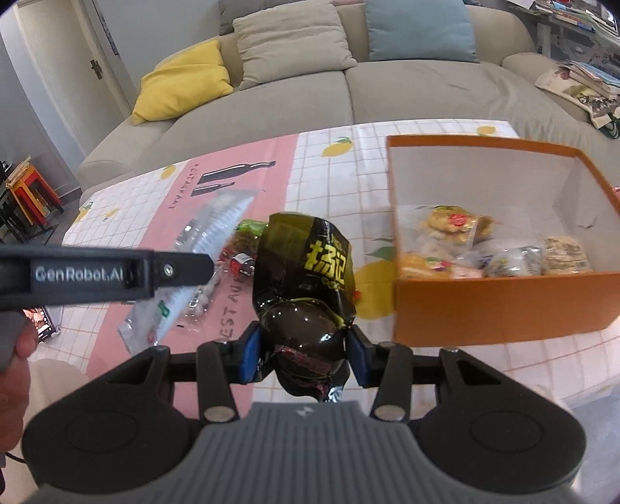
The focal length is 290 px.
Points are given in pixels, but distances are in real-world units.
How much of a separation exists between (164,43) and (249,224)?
152.8cm

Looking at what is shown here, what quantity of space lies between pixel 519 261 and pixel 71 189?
283.6 centimetres

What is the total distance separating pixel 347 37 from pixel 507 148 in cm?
100.4

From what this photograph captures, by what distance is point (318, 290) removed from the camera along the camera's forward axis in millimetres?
123

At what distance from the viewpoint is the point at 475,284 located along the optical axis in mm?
179

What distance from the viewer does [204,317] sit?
1.158 ft

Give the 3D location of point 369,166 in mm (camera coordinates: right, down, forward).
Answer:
(110, -165, 475)

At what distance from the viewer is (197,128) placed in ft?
2.65

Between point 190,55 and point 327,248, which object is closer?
point 327,248

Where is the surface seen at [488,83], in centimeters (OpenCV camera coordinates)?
(55.1, -54.0, 62.3)

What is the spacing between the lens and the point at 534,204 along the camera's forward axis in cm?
33.1

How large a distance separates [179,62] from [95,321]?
1.15m

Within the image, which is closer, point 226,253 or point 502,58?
point 226,253

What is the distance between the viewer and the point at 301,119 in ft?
2.21

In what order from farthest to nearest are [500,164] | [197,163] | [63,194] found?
1. [63,194]
2. [197,163]
3. [500,164]

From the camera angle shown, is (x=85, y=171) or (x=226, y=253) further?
(x=85, y=171)

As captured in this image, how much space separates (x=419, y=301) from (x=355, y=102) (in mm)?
678

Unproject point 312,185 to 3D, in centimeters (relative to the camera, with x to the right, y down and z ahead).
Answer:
(1.1, -12.7, 47.3)

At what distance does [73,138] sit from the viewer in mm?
1736

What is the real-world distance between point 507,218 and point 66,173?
2.78 m

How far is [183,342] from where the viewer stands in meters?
0.33

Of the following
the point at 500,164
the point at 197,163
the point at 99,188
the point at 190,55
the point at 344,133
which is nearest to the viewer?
the point at 500,164

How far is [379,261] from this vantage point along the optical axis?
34.7 centimetres
